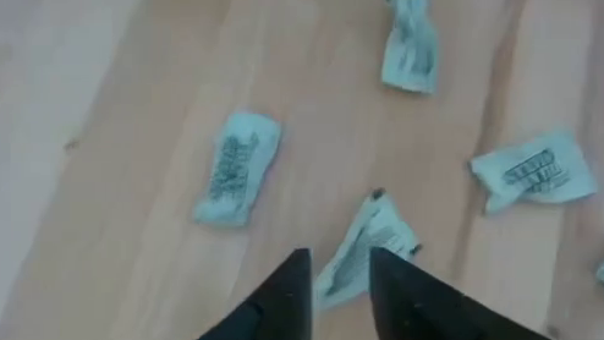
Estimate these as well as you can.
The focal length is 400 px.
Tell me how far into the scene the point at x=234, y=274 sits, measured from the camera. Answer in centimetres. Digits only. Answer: 17
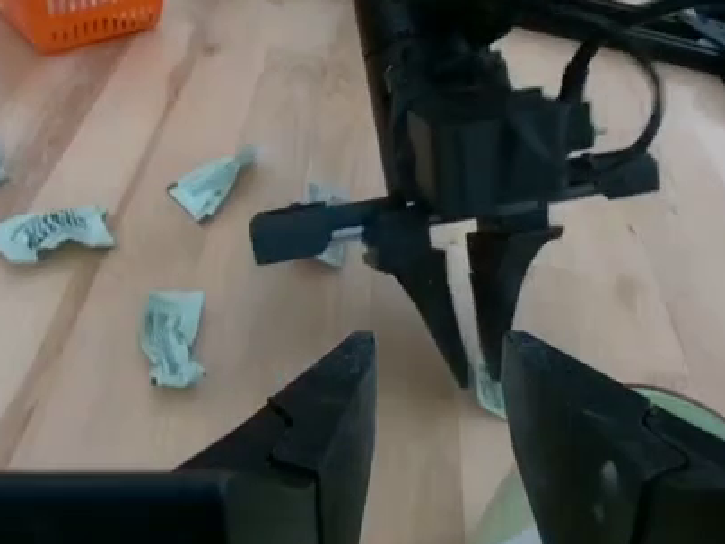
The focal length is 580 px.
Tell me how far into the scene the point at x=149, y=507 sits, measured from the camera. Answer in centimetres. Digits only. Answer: 4
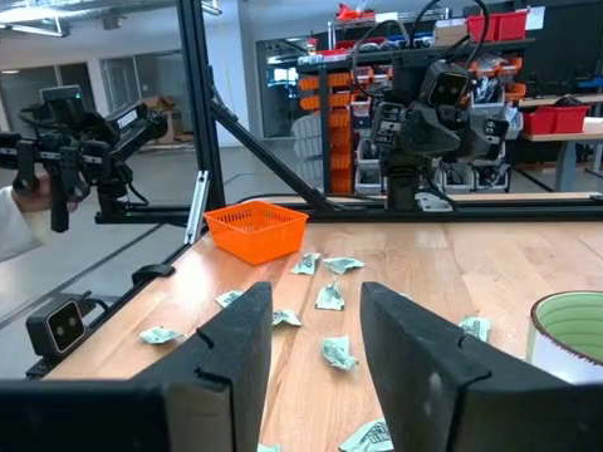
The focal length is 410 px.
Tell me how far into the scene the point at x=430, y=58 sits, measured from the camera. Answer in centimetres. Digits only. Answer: 60
